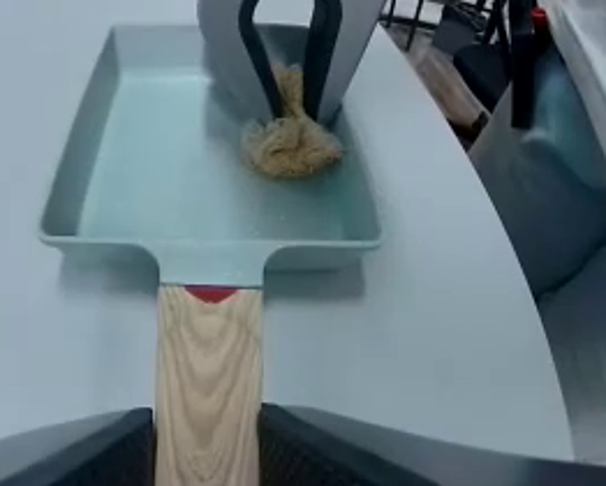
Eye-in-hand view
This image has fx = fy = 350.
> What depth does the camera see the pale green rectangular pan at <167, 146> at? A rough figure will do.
0.20 meters.
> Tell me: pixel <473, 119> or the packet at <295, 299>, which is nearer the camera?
I can't see the packet here.
